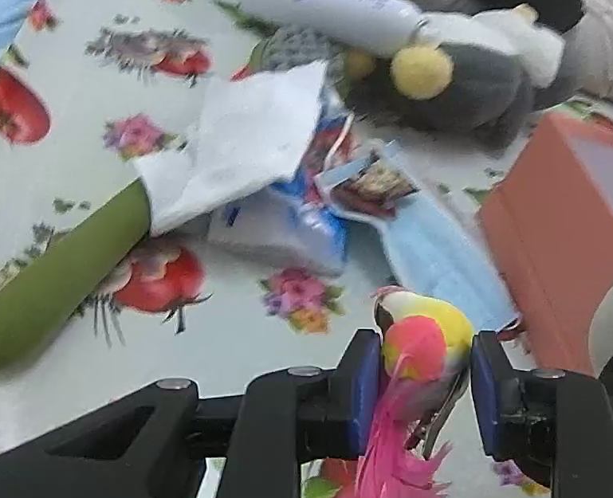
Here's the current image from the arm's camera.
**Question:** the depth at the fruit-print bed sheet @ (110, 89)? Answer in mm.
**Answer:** 483 millimetres.

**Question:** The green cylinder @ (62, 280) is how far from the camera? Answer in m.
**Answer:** 0.32 metres.

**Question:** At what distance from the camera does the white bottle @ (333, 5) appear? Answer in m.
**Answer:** 0.55 metres.

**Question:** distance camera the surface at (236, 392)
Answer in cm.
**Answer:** 33 centimetres.

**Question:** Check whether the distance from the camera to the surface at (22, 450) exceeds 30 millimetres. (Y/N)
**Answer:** Y.

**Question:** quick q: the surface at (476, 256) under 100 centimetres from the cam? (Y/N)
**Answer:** Y.

